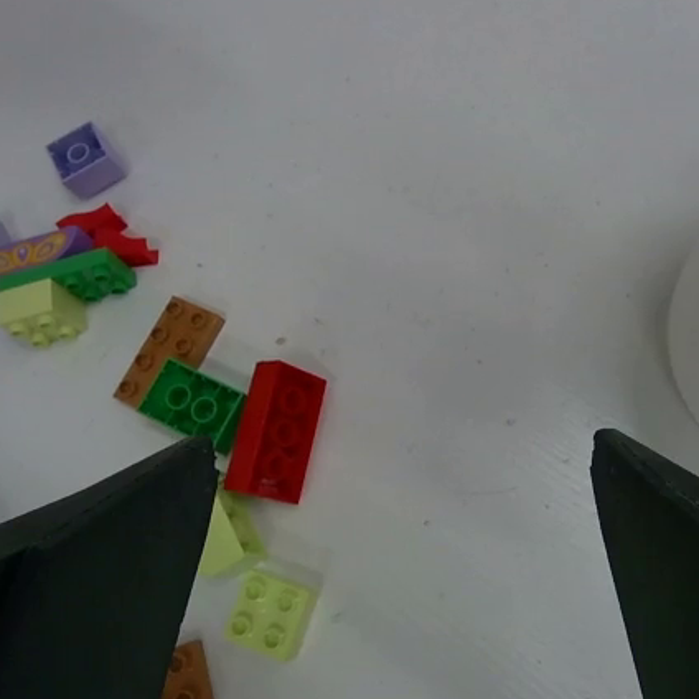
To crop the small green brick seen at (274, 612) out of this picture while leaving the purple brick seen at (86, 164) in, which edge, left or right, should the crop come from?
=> right
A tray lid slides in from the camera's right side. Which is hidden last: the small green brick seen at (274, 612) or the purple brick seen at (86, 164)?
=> the purple brick
